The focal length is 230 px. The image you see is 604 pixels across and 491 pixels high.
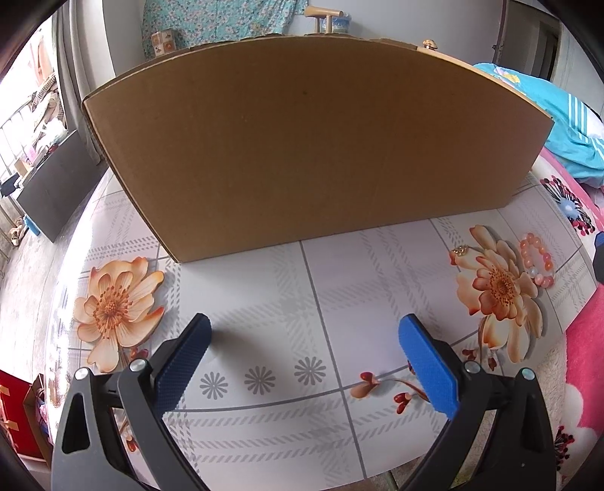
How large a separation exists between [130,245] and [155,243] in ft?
0.084

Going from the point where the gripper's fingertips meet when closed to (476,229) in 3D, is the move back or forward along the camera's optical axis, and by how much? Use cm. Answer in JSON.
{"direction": "forward", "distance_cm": 2.1}

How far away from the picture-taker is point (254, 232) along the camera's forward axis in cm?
12.7

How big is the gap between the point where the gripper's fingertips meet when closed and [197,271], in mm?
69

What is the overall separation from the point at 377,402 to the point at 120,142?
160 millimetres

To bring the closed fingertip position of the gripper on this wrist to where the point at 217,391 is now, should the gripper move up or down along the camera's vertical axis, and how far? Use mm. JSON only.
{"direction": "down", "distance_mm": 33}

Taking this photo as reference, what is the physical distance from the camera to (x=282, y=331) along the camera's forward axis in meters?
0.114

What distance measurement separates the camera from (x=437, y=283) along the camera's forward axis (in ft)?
0.417

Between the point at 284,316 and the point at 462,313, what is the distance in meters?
0.108

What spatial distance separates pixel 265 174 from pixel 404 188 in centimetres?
7.9

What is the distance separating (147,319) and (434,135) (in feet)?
0.616

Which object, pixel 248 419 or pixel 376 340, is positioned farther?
pixel 376 340

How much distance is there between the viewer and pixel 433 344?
7.7 centimetres

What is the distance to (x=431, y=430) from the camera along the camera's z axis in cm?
8.0

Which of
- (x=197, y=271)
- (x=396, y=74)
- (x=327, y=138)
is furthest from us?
(x=197, y=271)

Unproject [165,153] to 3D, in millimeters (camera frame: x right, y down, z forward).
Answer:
(-54, -40, 73)

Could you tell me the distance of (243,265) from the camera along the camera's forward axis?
13.6 cm

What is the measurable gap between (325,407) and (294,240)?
9.6 cm

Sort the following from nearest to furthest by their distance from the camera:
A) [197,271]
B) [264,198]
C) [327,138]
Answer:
[327,138] < [264,198] < [197,271]

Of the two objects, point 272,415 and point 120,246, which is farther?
point 120,246

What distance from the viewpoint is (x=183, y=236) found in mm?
115

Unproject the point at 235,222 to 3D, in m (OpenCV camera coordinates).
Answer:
(-0.035, -0.017, 0.117)

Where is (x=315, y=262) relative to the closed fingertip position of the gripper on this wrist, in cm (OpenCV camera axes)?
(0.8, -3.0, 0.6)

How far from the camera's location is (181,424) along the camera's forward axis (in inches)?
3.26

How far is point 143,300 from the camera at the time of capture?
0.120 m

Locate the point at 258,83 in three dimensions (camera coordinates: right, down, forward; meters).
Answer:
(-0.015, -0.056, 0.060)

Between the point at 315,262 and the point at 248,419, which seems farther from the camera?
the point at 315,262
